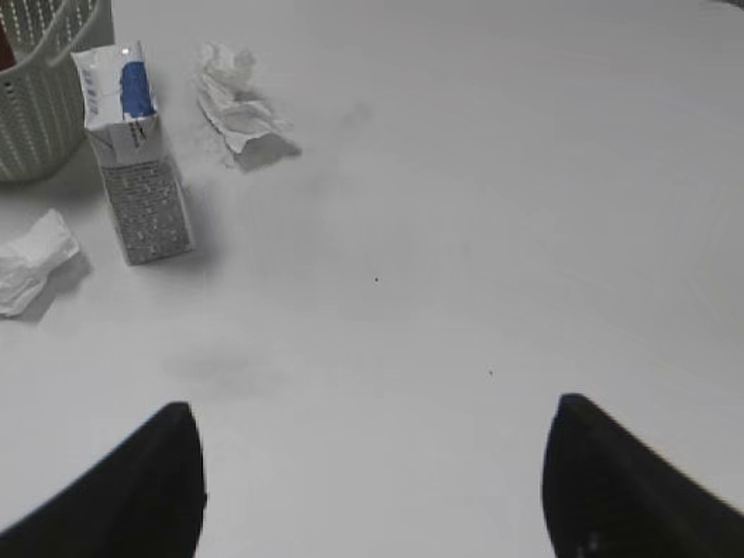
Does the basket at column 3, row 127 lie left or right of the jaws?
Left
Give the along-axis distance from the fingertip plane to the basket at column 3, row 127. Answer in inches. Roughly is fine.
12 inches
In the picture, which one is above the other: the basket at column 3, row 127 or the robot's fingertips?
The basket at column 3, row 127
